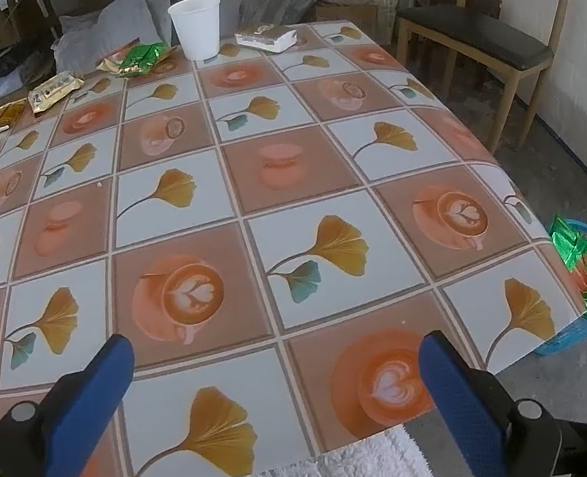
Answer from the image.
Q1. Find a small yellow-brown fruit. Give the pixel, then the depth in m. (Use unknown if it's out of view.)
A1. unknown

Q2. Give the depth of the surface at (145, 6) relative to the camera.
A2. Around 1.151 metres.

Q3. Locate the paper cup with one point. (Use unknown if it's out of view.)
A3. (195, 27)

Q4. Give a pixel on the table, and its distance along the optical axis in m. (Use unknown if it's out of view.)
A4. (253, 195), 0.266 metres

